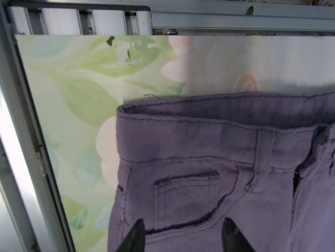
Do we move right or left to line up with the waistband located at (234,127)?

right

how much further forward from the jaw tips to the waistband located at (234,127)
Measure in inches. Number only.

2.0

